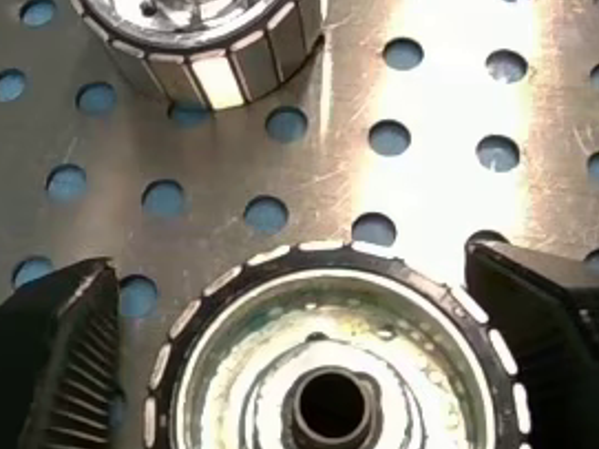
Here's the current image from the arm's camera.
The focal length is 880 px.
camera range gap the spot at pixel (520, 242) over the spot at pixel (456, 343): 0.028 m
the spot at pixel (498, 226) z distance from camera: 0.120 m
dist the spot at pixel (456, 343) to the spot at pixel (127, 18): 0.061 m
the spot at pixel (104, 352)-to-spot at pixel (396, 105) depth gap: 0.021 m
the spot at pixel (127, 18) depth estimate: 0.115 m
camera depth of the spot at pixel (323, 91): 0.130 m
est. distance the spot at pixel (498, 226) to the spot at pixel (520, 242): 0.004 m
